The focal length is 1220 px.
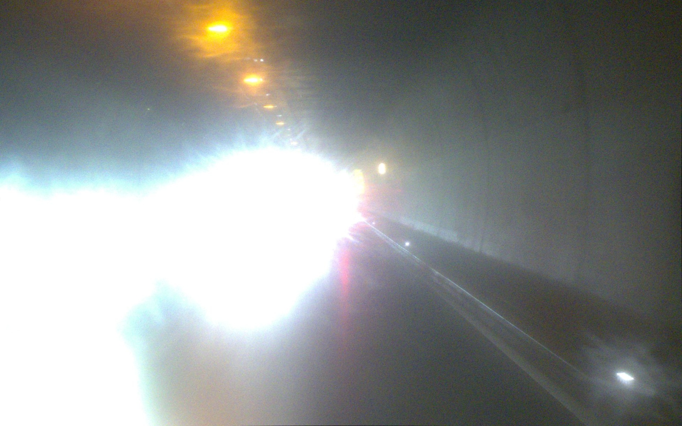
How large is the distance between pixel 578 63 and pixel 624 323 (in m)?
5.35

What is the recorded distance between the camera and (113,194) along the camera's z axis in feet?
49.9

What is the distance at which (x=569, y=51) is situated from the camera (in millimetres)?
17236

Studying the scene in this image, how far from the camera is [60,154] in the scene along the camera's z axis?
14984 mm

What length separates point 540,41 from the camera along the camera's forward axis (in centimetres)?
1926

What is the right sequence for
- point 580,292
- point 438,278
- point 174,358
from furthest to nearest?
point 438,278
point 580,292
point 174,358

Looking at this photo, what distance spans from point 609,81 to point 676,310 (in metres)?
4.02

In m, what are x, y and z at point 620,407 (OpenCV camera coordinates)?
(1.97, 1.38, 8.52)

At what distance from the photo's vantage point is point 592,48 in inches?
633

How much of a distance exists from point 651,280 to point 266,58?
736 inches

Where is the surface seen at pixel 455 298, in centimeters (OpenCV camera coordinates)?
(172, 132, 1793)

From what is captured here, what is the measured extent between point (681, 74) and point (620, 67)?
2.50 meters

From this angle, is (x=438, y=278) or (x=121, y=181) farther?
(x=438, y=278)

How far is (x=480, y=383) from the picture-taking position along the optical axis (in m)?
10.1

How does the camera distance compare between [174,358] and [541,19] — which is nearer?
[174,358]

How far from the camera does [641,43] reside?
13.7 meters

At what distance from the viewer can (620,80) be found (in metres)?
14.6

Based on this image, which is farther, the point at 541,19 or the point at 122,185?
the point at 541,19

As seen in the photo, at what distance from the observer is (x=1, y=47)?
932 inches

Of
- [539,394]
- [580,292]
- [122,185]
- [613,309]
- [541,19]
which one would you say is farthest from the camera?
[541,19]

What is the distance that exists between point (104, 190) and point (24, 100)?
475 inches

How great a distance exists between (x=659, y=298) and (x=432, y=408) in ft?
15.5

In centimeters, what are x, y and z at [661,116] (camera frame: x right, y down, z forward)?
(349, -98, 1314)
